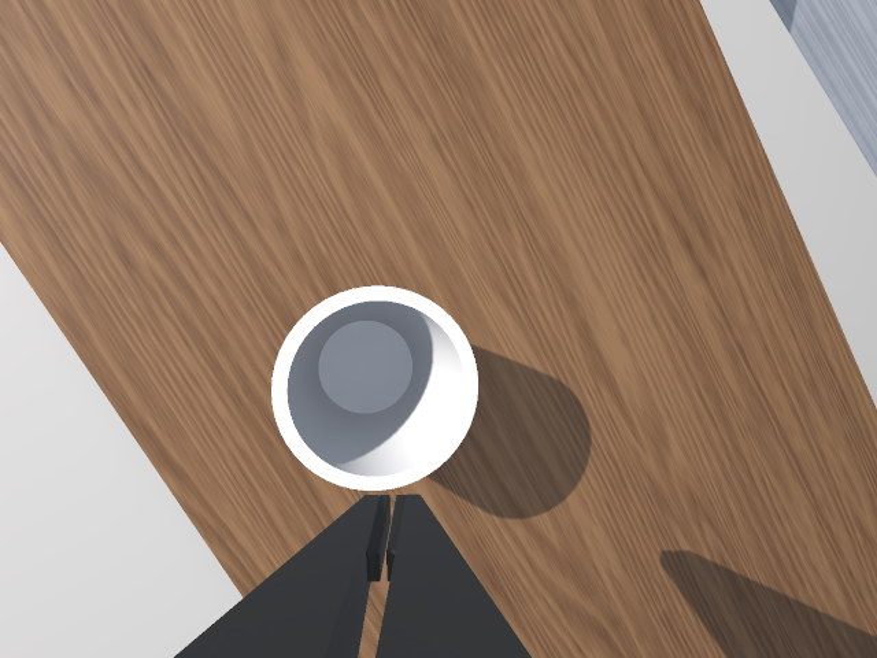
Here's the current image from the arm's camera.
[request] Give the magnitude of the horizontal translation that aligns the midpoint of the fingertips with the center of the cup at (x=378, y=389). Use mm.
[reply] 13 millimetres.
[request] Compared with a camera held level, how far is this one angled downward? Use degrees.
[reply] 78°.
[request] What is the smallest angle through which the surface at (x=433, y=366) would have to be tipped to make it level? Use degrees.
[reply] 81°.
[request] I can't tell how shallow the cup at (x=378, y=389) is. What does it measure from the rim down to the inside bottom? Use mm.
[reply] 52 millimetres.
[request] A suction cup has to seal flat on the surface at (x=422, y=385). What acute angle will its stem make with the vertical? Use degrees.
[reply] 80°.
